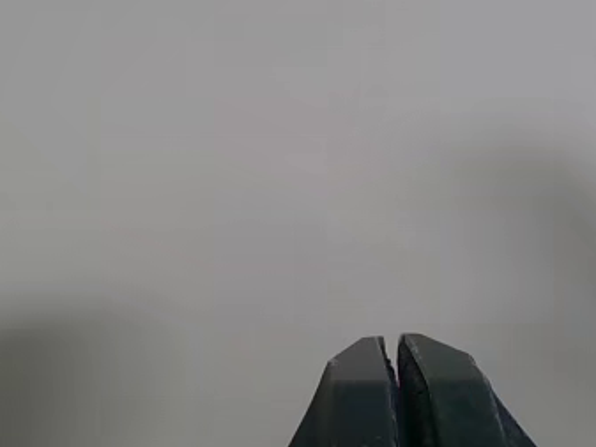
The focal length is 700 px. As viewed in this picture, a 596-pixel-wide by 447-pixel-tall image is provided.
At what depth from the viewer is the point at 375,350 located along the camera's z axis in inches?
3.70

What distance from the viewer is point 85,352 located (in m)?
0.143

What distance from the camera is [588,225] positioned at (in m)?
0.249

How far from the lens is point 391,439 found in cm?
6.9

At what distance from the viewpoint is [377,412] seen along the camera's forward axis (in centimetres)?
7.3

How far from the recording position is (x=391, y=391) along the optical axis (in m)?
0.078

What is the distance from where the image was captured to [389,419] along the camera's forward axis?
7.2cm
